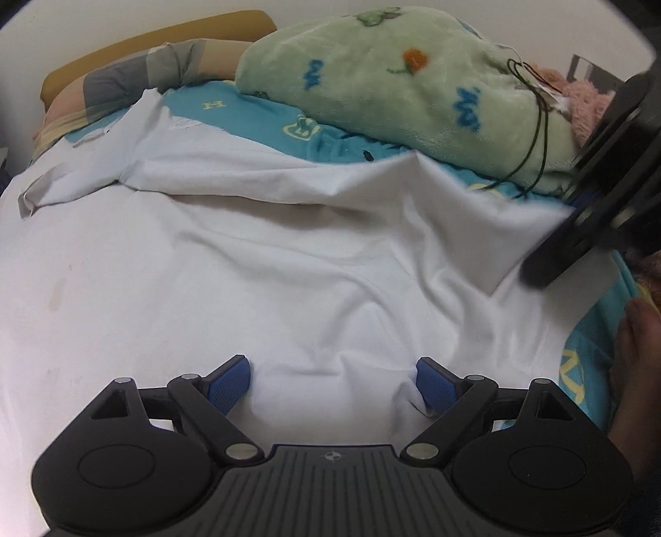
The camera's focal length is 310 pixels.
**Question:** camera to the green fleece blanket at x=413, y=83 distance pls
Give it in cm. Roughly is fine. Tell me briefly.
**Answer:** Approximately 32 centimetres.

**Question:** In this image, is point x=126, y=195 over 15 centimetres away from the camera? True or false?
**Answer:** true

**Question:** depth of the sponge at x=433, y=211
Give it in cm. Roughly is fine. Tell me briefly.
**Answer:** I can't see the sponge here.

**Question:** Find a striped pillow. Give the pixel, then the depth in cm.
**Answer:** x=144, y=78, 47 centimetres

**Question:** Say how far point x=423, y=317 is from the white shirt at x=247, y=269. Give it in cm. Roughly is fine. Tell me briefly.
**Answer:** They're about 11 centimetres apart.

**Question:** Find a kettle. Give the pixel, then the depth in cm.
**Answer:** This image doesn't seem to have a kettle in it.

